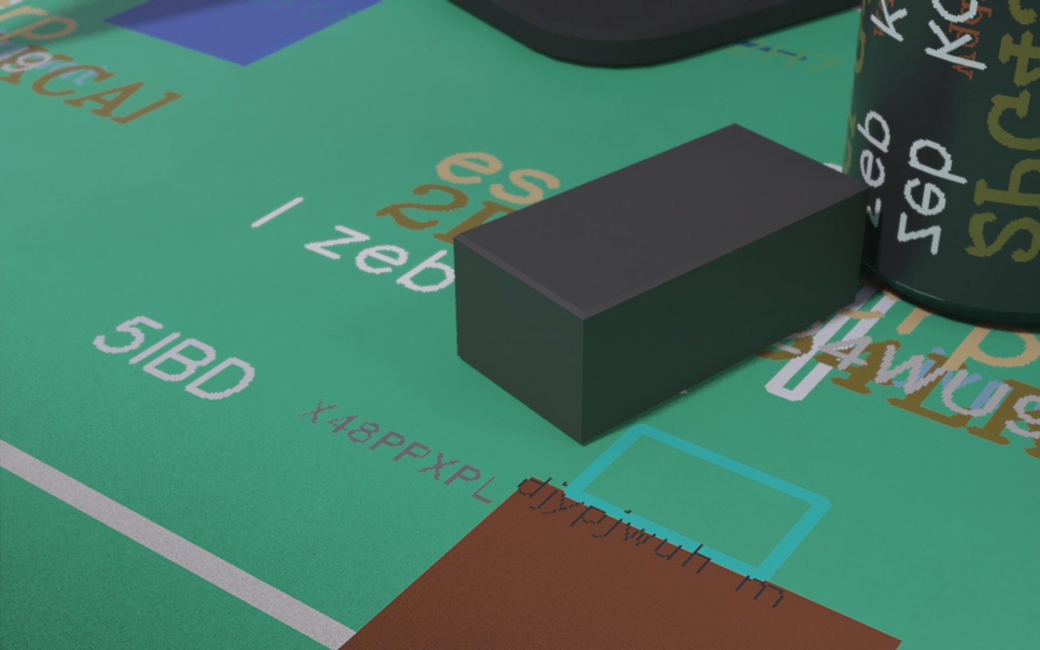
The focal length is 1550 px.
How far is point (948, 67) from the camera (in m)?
0.256
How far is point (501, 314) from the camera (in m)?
0.256
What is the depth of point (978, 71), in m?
0.253
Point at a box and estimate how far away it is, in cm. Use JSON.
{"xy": [656, 276], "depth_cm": 24.7}
